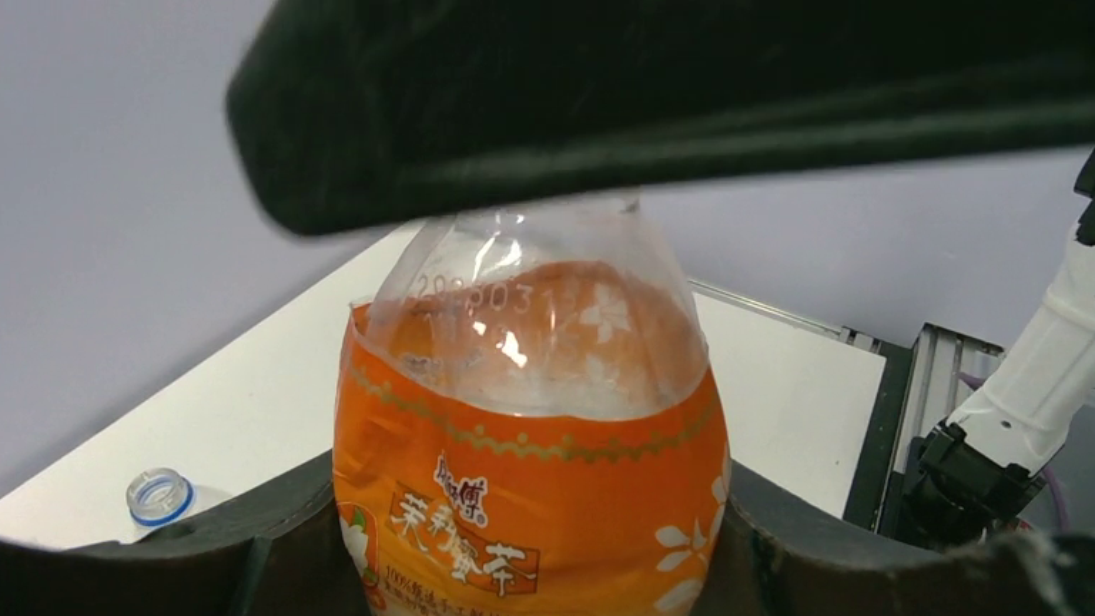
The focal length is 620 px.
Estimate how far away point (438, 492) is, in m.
0.07
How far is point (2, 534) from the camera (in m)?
0.56
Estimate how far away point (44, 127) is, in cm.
51.2
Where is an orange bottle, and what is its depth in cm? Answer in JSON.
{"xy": [526, 471], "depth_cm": 7.0}
